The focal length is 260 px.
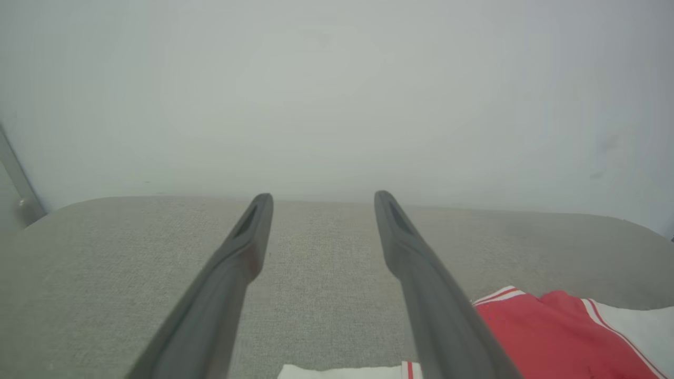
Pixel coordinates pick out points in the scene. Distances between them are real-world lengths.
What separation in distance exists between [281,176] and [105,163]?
1.260 ft

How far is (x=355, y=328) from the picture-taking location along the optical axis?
0.24m

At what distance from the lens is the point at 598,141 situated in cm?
61.9

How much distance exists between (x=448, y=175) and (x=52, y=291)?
0.69 m

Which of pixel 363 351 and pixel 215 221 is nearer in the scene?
pixel 363 351

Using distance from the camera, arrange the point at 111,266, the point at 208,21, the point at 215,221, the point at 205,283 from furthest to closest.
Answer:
the point at 208,21
the point at 215,221
the point at 111,266
the point at 205,283

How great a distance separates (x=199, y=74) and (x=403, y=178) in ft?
1.58

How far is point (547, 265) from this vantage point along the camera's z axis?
13.30 inches

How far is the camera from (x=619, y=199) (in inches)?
28.10

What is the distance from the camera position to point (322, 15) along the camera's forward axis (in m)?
0.45

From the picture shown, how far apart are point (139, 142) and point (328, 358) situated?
1.860 ft

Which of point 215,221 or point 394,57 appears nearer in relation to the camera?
point 215,221

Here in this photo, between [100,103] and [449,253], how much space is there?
68.0 cm

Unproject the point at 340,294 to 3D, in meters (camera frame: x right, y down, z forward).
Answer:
(0.005, 0.118, 0.268)

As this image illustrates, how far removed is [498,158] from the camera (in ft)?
2.02

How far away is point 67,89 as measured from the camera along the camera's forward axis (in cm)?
47.1

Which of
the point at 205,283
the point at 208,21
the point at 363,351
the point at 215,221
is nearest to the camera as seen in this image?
the point at 205,283

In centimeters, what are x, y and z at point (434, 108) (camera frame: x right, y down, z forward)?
(20.7, -15.5, 54.5)

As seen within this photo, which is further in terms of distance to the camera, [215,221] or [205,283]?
[215,221]

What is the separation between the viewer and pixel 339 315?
246mm

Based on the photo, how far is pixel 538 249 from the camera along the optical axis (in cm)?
36.9

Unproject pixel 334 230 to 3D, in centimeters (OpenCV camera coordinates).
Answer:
(-0.3, 7.0, 36.8)

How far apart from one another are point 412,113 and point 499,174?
11.44 inches
